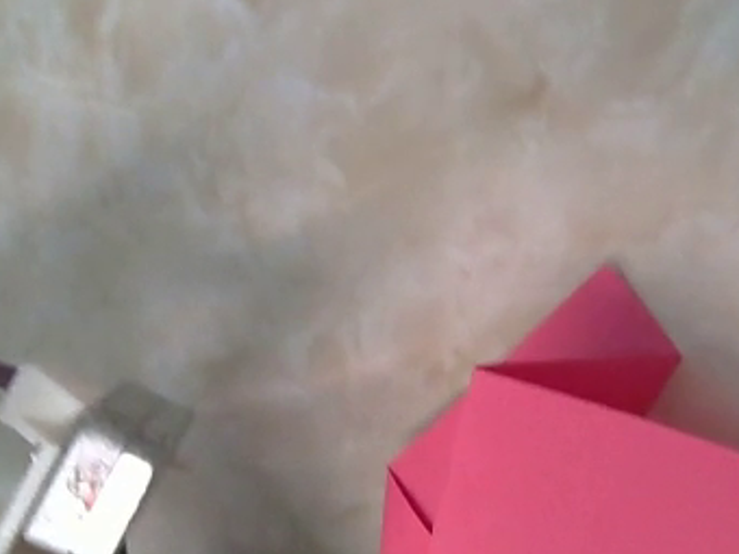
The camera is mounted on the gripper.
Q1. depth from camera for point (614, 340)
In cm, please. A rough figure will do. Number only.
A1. 23

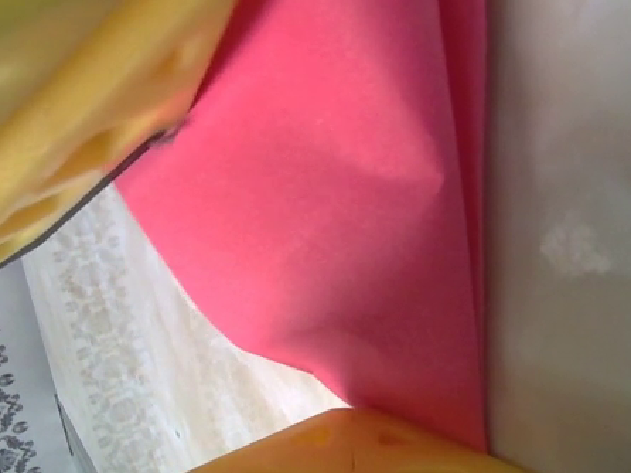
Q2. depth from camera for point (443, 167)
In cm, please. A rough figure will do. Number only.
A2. 6

